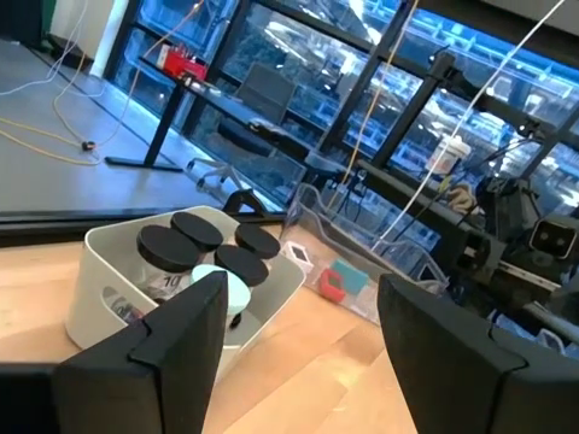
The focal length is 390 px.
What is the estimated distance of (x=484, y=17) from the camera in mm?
2996

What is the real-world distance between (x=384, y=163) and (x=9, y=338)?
1.196m

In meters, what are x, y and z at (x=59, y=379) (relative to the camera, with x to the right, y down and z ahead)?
(-0.021, 0.015, 0.035)

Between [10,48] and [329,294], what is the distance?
4.940 m

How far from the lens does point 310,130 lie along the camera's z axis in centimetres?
373.3

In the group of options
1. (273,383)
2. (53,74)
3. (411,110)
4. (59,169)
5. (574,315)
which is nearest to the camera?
(273,383)

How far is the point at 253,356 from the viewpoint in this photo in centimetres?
38.3

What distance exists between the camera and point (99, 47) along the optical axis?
4.625 m

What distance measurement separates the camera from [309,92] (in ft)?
12.184

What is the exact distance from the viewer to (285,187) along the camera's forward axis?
3765mm

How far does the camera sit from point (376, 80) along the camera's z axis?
343.8cm

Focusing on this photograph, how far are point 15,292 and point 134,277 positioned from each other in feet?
0.323

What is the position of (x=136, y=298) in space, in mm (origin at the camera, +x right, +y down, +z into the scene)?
(-102, 54, 254)

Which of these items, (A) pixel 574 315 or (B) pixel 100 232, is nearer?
(B) pixel 100 232

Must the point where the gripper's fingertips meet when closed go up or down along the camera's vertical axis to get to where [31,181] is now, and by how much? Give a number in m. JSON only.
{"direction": "up", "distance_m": 0.218}

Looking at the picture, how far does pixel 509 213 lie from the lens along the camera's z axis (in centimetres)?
74.1

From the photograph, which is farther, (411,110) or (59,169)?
(59,169)

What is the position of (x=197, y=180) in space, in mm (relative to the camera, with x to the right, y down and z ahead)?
(-834, -331, 3479)

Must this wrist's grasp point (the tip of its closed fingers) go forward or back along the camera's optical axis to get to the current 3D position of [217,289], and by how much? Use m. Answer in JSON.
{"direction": "back", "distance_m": 0.019}

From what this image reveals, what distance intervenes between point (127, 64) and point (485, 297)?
5.060 m

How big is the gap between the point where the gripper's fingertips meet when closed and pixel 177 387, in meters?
0.050

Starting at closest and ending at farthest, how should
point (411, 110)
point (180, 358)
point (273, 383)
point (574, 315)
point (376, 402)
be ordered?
point (180, 358) → point (273, 383) → point (376, 402) → point (574, 315) → point (411, 110)

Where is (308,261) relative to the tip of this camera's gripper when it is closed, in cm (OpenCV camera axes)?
(2.3, 4.4, 46.4)

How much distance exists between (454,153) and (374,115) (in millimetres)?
2079

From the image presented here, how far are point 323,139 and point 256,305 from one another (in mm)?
3349

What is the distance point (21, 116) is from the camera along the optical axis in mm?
2723
